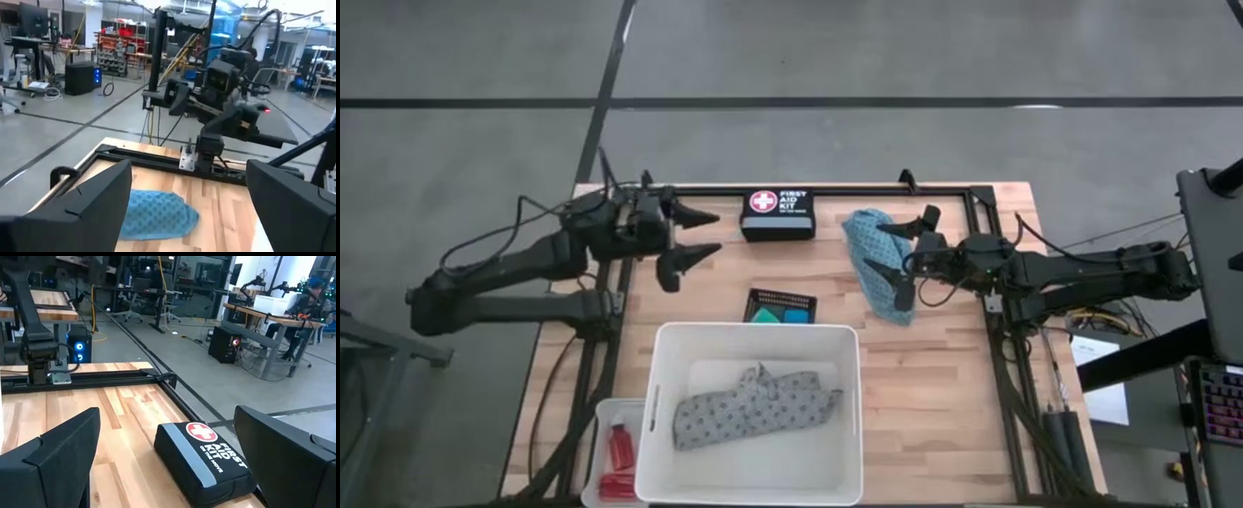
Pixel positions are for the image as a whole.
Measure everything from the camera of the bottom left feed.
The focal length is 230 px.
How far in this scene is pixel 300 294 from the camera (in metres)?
3.171

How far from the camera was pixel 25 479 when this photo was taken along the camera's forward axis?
5.1cm

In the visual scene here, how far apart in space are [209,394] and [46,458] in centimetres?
271.8

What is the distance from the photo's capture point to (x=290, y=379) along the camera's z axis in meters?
3.584

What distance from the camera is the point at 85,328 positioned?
7.695 ft

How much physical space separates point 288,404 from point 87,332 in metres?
2.489

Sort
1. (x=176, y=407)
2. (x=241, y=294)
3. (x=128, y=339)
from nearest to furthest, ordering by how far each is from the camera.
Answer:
(x=176, y=407) < (x=241, y=294) < (x=128, y=339)

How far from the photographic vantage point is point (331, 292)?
3483 mm

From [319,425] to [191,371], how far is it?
1.591 metres

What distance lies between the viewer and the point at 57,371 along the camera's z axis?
2.168ft

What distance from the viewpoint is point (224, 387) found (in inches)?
116.35

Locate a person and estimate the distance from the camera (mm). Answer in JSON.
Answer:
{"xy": [310, 298], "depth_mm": 3155}

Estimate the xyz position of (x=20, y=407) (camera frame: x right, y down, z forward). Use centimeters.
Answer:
(-36.5, 6.3, 53.8)

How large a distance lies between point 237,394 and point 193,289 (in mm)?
3585

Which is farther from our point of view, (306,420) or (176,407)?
(306,420)

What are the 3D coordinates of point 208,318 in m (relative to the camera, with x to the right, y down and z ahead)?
(1.083, -1.694, 6.170)

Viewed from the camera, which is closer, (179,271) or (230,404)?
(230,404)

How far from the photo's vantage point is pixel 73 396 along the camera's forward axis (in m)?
0.623
